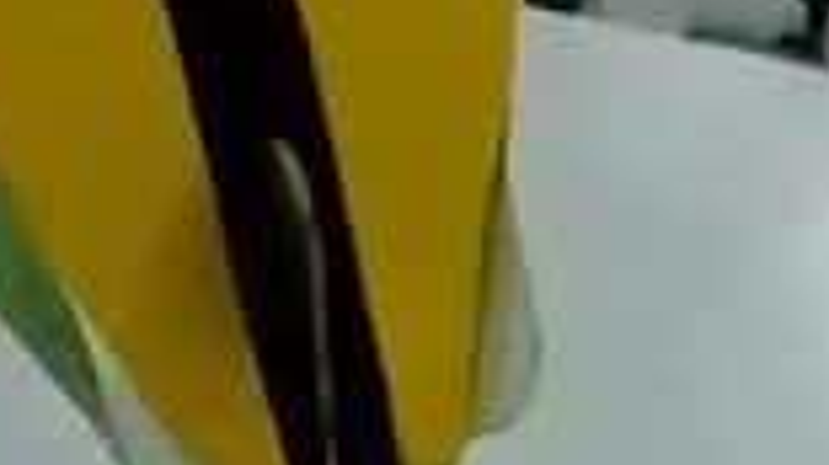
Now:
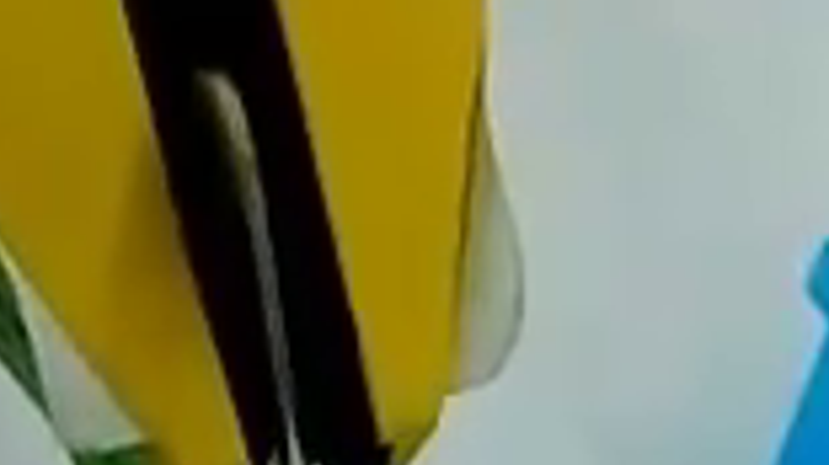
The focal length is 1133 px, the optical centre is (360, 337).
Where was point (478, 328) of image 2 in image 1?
moved
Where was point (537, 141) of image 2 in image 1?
out of view
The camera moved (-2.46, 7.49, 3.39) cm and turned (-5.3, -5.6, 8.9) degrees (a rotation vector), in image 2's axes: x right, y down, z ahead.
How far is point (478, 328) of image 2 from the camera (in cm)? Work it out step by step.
In image 1: it moved, so can't triangulate
Depth ≈ 7.7 cm
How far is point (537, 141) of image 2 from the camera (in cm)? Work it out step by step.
In image 1: out of view, so can't triangulate
Depth ≈ 29.6 cm
